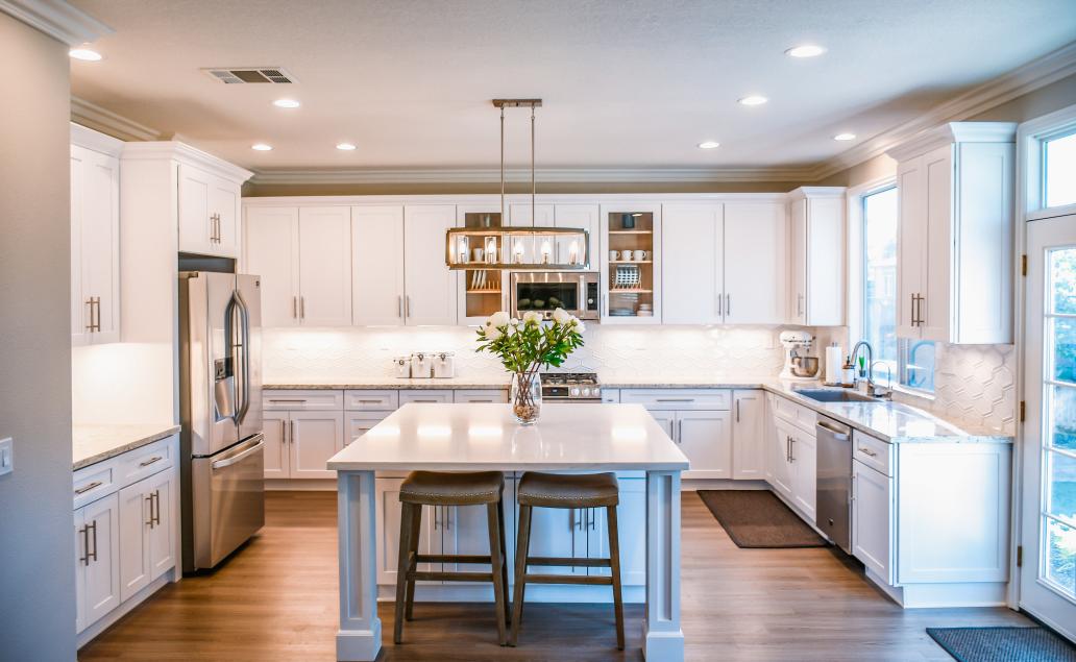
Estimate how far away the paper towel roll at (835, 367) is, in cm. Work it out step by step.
Edge pixels: (835, 344), (833, 385)
True span ≈ 30.9 cm
Apparent span = √((835 − 833)² + (385 − 344)²) = 41 px
Focal length ≈ 700 px
Distance = focal length × true span ÷ apparent span = 700 × 30.9 ÷ 41 = 527.6 cm
